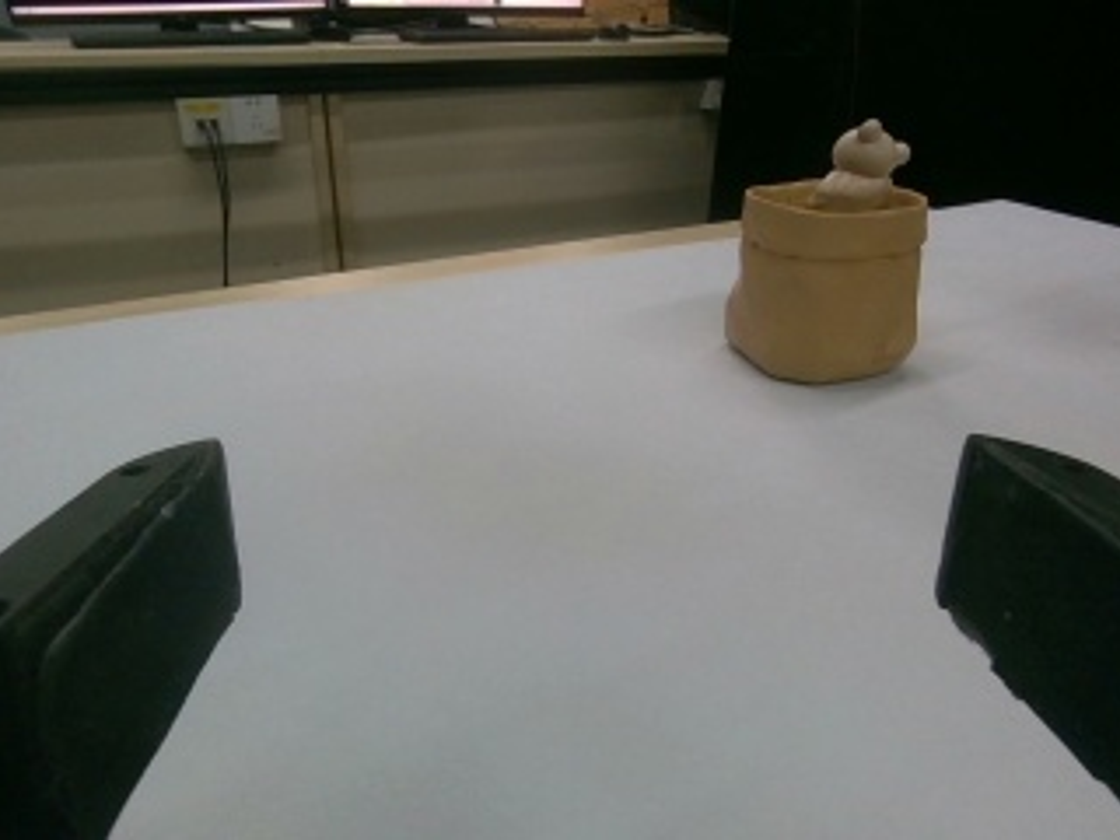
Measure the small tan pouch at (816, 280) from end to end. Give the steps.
Real span ~ 7.5 cm
Edges: (743, 273), (917, 291)
Apparent span = sqrt((917 - 743)**2 + (291 - 273)**2) = 175 px
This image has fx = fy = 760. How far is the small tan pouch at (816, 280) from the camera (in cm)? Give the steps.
Distance = focal length * real span / apparent span = 760 * 7.5 / 175 = 32.6 cm
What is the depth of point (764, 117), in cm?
141.9
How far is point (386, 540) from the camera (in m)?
0.25
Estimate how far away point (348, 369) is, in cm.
35.5
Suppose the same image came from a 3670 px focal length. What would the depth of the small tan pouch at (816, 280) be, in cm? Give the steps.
Distance = focal length * real span / apparent span = 3670 * 7.5 / 175 = 157.3 cm
